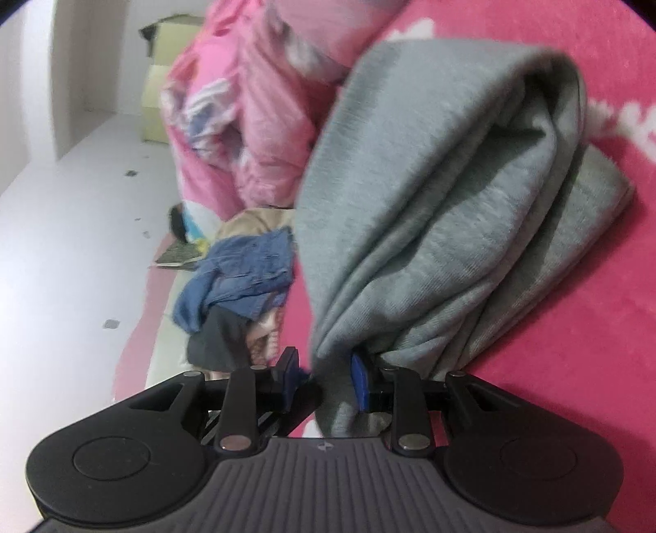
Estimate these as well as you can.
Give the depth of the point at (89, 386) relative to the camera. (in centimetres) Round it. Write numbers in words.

One hundred six centimetres.

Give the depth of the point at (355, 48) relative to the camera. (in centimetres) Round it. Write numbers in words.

Forty-five centimetres.

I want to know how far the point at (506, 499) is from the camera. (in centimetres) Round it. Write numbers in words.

Four centimetres.

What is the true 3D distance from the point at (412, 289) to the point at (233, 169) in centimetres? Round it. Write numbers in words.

Eighty-four centimetres.

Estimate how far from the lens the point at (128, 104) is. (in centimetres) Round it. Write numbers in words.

Two hundred four centimetres.

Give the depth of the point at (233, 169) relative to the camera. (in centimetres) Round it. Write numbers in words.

Eighty-two centimetres.

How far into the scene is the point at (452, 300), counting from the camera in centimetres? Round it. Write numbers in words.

Ten centimetres.

